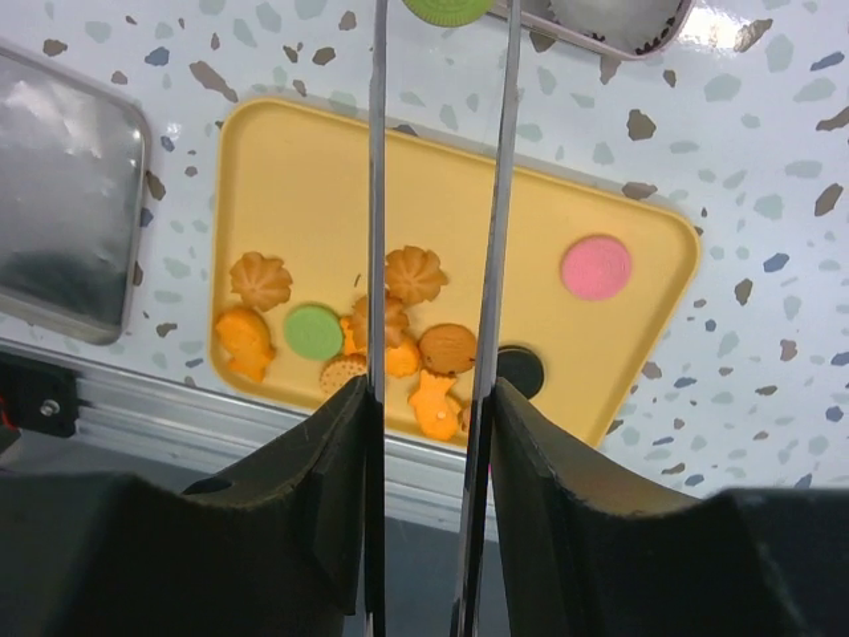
**Calling sorted(objects, key=lambda o: o.y) on pixel coordinates with y pointing down, which is last, the black disc at (520,368) or the pink disc at (597,264)?**
the black disc

**Would a leftward sideways sweep of the gripper, in the camera's view, be the direction that could clip the pink disc at (597,264)?**
no

